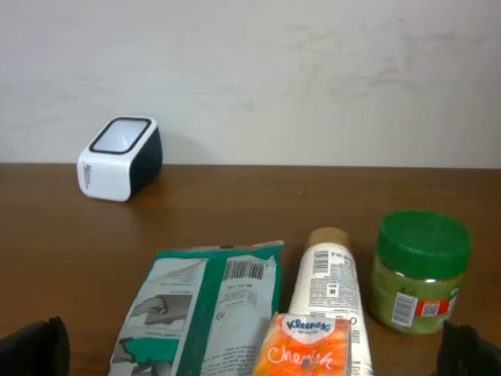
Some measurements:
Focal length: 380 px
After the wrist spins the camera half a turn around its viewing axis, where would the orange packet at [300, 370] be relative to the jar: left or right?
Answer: Right.
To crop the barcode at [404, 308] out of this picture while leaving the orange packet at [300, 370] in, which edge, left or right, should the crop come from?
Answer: Right.
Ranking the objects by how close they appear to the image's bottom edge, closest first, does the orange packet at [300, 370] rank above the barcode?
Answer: Yes.
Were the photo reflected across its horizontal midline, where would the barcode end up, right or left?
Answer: Right.
